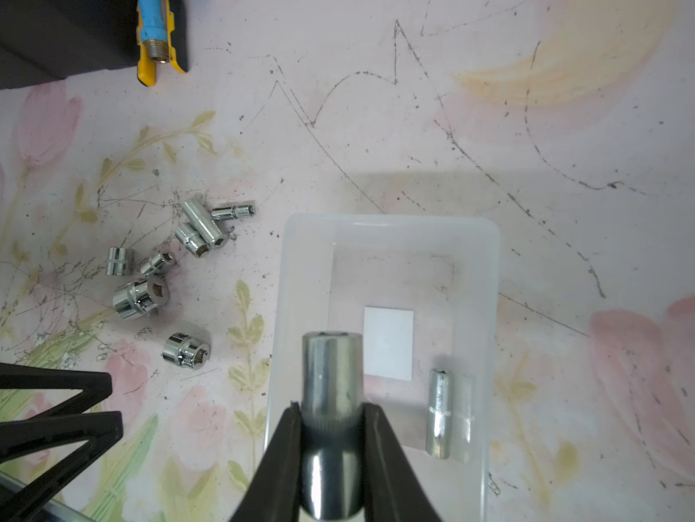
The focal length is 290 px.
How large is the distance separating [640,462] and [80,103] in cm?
56.7

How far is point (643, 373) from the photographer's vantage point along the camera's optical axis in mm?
185

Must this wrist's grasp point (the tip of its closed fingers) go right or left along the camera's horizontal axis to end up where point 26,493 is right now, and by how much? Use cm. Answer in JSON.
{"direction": "left", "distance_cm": 15.3}

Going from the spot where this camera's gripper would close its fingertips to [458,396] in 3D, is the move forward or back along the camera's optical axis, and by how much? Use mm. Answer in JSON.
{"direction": "forward", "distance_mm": 102}

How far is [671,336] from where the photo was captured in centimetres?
18.3

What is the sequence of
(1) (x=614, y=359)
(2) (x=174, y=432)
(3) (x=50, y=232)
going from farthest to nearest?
(3) (x=50, y=232), (2) (x=174, y=432), (1) (x=614, y=359)

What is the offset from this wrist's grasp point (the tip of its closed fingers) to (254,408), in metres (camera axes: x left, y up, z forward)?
(0.071, -0.065, 0.143)

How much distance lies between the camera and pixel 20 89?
1.119 ft

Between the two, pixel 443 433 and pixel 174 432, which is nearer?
pixel 443 433

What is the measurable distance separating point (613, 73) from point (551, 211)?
0.299ft

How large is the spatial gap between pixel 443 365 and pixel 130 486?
30.0 centimetres

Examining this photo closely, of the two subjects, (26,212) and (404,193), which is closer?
(404,193)

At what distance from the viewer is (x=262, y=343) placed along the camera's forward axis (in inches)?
9.51

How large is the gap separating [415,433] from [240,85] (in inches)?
12.13

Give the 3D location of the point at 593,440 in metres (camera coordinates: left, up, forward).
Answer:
(-0.147, -0.100, 0.188)

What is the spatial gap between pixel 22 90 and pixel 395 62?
469 mm

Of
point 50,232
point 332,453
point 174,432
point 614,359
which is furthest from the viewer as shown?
point 50,232

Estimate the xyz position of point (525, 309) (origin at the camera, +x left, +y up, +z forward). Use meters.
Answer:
(-0.116, -0.029, 0.200)

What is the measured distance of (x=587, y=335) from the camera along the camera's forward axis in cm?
19.2

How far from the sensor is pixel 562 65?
206 mm

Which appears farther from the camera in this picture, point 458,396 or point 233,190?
point 233,190

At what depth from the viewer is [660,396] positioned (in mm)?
182

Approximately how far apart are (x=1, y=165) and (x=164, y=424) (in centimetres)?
38.2

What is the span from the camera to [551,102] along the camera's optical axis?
20.6cm

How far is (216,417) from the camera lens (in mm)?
246

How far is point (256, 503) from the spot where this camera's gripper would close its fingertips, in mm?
39

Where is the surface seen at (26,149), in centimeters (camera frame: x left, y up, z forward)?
(39.6, 12.8, 33.0)
